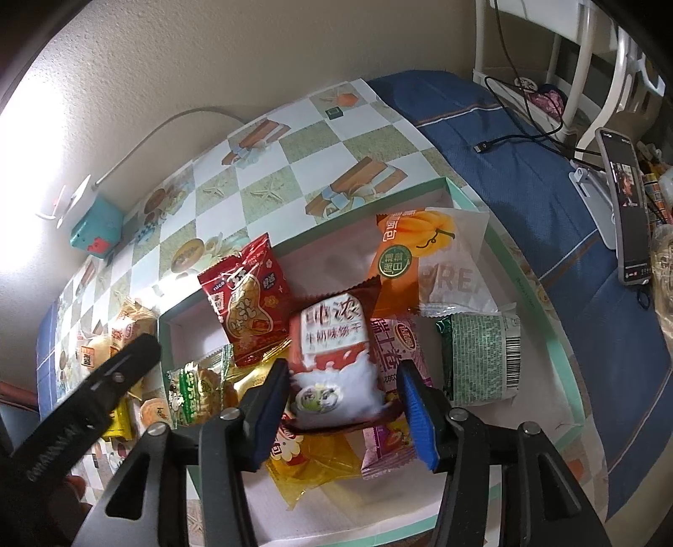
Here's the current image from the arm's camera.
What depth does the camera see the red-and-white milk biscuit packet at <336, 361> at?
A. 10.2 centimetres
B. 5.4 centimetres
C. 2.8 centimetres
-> A
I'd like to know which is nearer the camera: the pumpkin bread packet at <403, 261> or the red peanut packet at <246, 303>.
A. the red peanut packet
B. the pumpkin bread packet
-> B
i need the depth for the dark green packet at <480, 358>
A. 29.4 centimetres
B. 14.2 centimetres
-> B
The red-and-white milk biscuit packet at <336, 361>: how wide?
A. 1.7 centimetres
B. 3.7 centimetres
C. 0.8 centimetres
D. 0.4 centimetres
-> B
